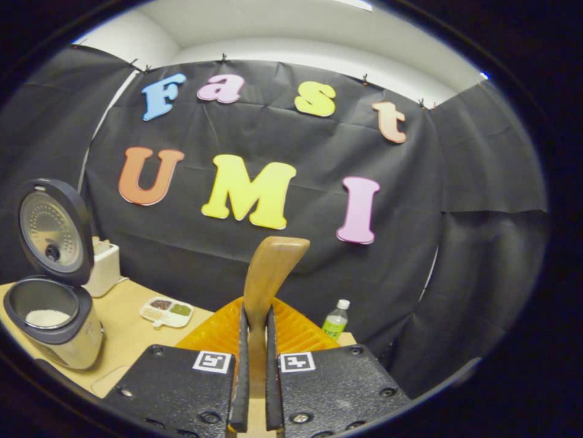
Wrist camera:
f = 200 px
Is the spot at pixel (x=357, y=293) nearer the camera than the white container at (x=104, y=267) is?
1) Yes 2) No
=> 2) No
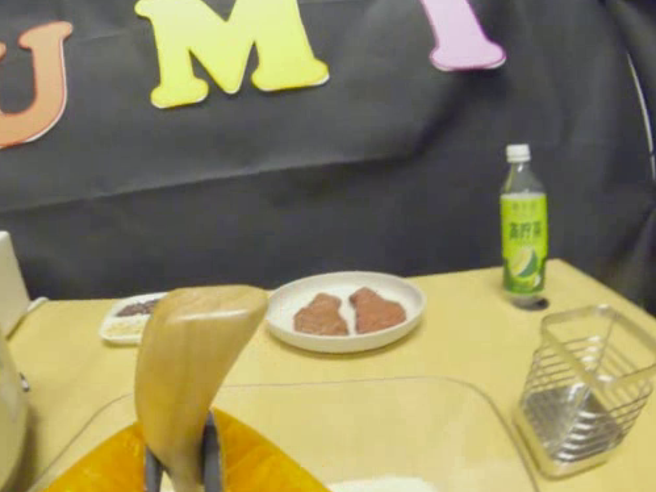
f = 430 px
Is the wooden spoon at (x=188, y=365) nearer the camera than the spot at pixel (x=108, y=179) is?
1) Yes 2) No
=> 1) Yes
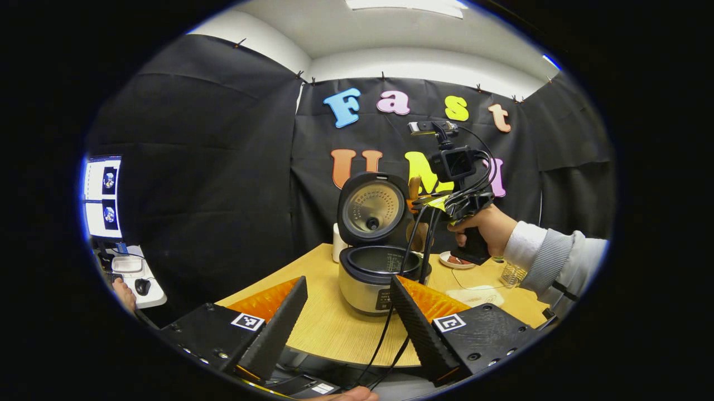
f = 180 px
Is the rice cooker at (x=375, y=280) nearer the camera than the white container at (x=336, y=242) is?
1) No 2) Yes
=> 2) Yes
